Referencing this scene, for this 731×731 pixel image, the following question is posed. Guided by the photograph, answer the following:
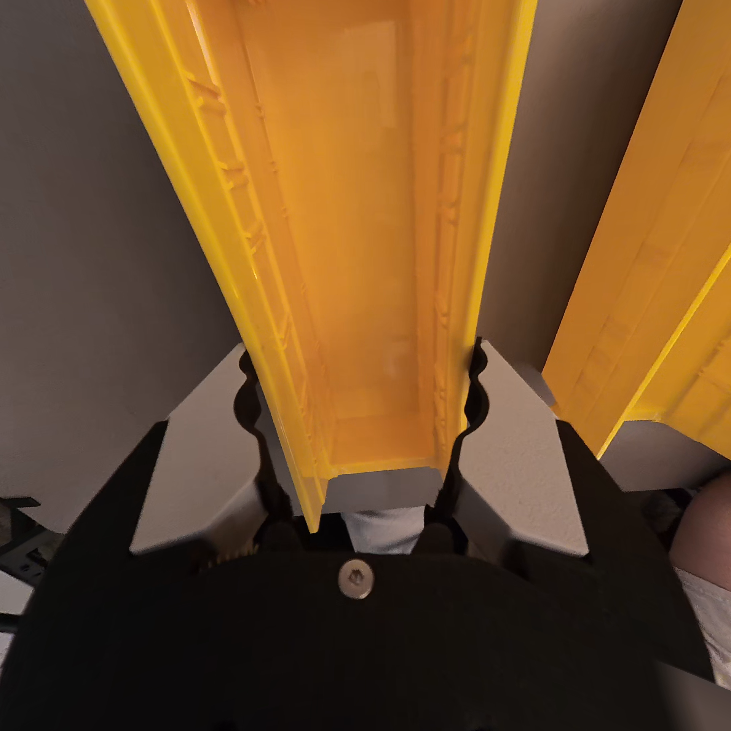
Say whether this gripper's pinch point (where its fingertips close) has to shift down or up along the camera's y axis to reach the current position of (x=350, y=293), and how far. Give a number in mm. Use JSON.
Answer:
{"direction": "up", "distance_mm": 35}

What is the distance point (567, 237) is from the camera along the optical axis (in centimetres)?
22.4

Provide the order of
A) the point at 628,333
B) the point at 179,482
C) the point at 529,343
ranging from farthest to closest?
the point at 529,343
the point at 628,333
the point at 179,482

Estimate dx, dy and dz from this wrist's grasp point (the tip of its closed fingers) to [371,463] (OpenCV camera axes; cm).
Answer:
(0.5, 9.1, 8.7)

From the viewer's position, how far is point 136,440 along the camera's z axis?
1.120 ft

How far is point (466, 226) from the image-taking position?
0.377 ft

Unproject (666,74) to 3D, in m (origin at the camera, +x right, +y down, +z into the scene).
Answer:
(0.161, -0.155, 0.164)

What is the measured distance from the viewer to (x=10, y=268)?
22.9 cm

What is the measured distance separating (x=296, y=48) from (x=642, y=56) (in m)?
0.19

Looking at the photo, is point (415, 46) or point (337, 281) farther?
point (337, 281)

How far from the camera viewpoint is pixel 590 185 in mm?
204

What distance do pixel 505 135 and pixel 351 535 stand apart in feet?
2.27

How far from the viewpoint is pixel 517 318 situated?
26.1cm

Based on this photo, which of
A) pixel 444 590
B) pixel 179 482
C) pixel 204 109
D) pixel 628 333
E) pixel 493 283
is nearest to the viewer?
pixel 444 590

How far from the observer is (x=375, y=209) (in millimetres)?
180

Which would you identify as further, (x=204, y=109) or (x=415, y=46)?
(x=415, y=46)

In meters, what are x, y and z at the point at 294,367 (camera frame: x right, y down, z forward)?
(-0.039, 0.001, 0.167)

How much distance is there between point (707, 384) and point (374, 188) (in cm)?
27.8

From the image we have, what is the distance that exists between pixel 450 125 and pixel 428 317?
9.2 centimetres

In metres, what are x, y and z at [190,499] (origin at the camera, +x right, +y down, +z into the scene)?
(-0.038, 0.029, 0.067)

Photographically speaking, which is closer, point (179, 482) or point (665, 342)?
point (179, 482)

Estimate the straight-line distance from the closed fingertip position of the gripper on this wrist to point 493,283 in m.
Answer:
0.14

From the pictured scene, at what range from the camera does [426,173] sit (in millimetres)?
148

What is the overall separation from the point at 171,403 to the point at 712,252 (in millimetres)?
402

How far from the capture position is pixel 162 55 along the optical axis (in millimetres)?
82

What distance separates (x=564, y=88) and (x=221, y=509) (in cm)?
26.3

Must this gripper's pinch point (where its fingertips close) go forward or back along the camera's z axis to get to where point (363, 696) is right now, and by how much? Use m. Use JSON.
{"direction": "back", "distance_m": 0.114}
